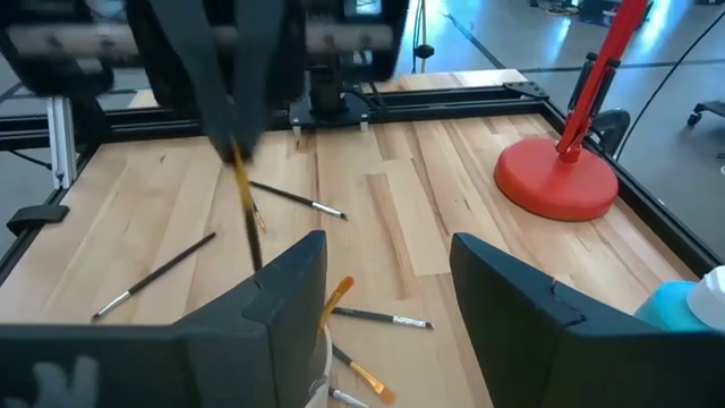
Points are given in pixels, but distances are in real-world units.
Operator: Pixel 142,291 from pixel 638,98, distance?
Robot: around 3.226 m
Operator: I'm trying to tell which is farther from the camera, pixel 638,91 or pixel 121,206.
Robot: pixel 638,91
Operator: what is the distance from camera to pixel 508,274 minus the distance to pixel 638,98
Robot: around -2.495 m
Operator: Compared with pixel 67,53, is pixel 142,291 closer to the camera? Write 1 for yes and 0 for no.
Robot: 0
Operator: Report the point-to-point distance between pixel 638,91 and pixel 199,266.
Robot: around 3.278 m
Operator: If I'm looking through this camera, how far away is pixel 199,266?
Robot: around 0.391 m
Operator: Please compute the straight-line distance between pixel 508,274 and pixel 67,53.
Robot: around 0.204 m
